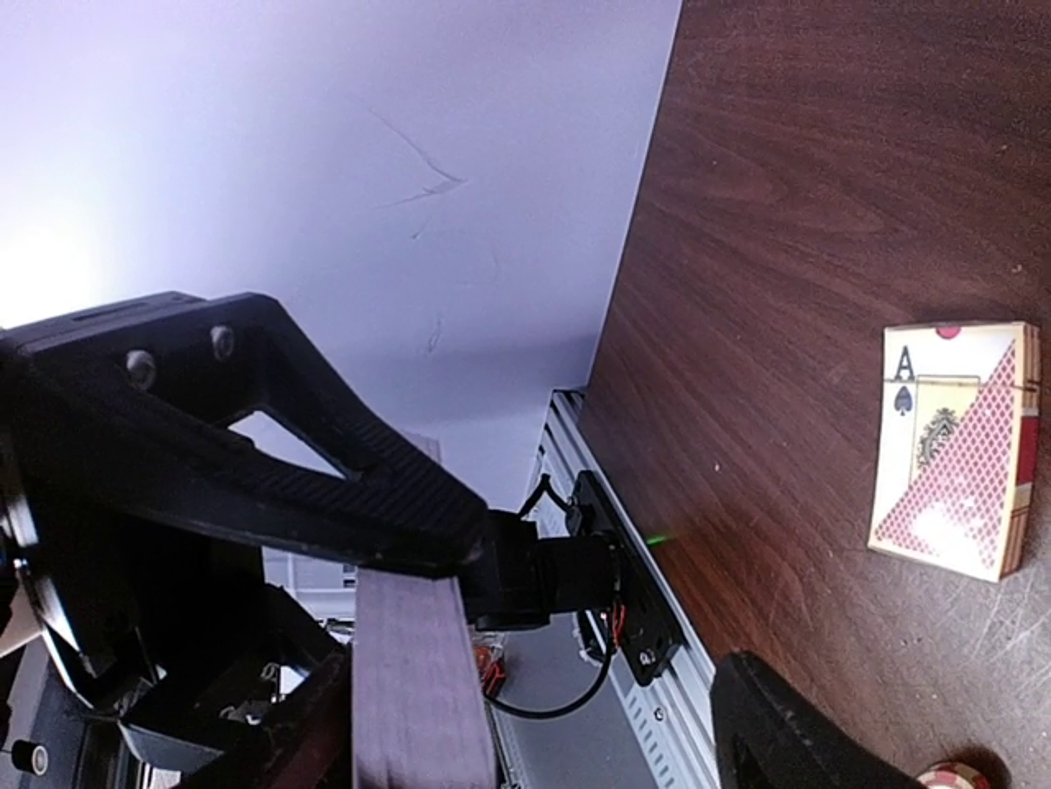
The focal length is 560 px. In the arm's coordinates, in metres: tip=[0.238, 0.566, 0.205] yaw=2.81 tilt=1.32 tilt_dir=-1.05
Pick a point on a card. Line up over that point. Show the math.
Card: at (961, 385)
Spot straight below the gripper: (990, 580)
Offset right in the image ~ -0.001 m
Offset up in the image ~ 0.071 m
Image right, in the arm's axes = (cos(yaw), sin(yaw)) = (cos(2.81), sin(2.81)) = (-0.946, 0.326)
Image up, in the arm's axes = (-sin(yaw), cos(yaw)) = (-0.326, -0.946)
Move = offset right * image right + offset up * image up = -0.001 * (-0.946, 0.326) + 0.071 * (-0.326, -0.946) = (-0.022, -0.067) m
Goal = tip + move = (0.238, 0.566) + (-0.022, -0.067) = (0.216, 0.499) m
Distance to move = sqrt((-0.022)**2 + (-0.067)**2) = 0.071 m
Already lined up (within 0.02 m)? 0.071 >= 0.02, so no
